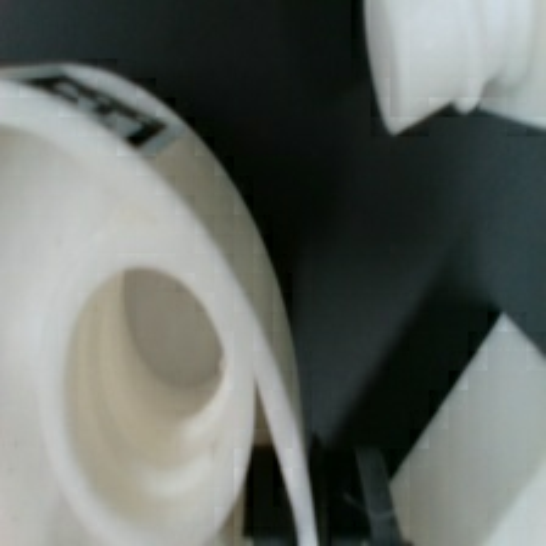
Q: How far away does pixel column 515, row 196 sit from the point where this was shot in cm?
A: 10.7 cm.
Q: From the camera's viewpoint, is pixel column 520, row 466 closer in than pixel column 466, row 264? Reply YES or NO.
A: YES.
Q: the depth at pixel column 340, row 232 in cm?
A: 10.7 cm.
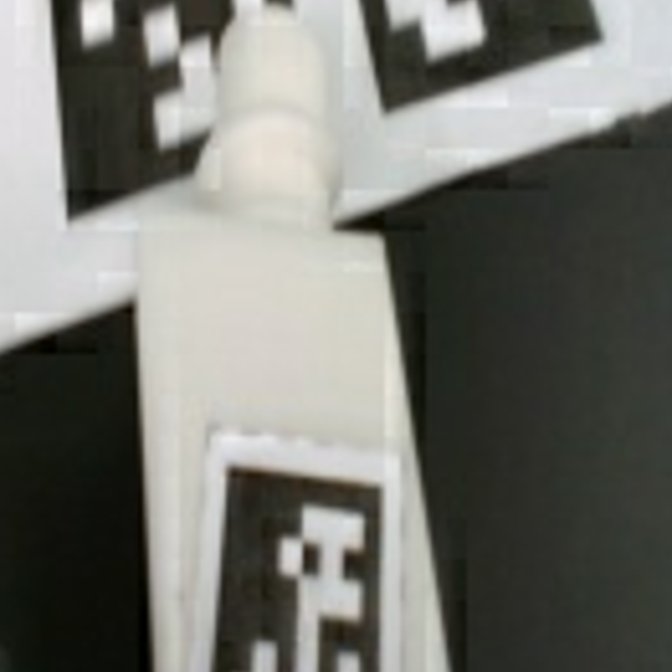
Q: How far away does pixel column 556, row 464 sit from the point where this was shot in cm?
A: 14.2 cm.
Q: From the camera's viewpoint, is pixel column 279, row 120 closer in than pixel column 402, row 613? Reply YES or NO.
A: NO.
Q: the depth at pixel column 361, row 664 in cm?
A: 9.5 cm.
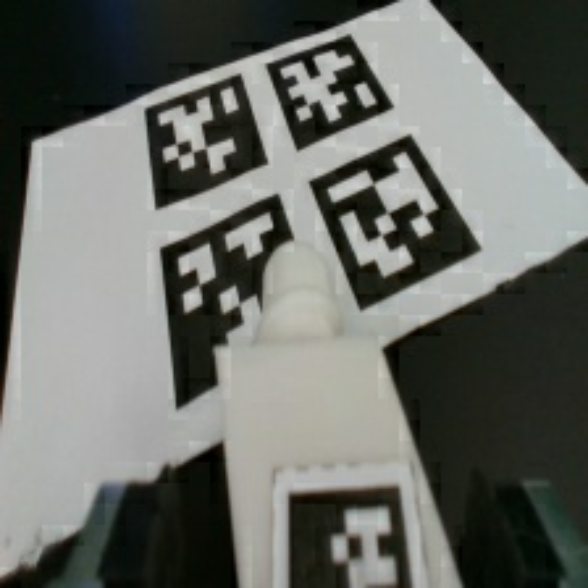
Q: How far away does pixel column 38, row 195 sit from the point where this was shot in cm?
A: 17.8 cm.
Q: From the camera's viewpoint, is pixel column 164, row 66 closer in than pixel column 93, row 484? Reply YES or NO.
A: NO.
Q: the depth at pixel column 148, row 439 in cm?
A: 12.2 cm.
